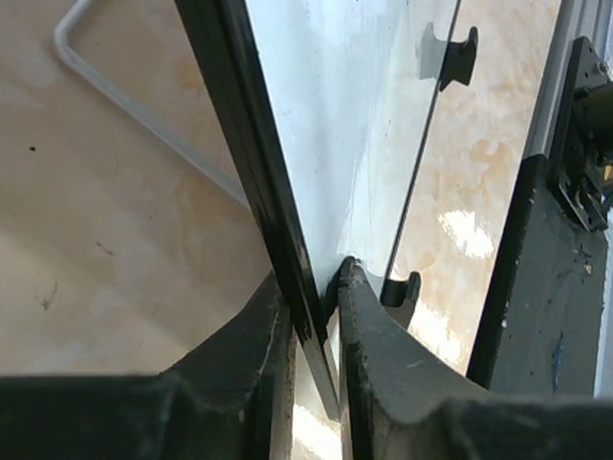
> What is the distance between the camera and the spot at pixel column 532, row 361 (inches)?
~13.6 inches
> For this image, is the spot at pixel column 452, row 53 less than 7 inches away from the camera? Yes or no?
no
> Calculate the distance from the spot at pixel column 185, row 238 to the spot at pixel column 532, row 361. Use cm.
~24.5 centimeters
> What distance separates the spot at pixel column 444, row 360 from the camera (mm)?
~293 millimeters
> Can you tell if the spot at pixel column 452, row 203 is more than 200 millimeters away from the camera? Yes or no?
yes
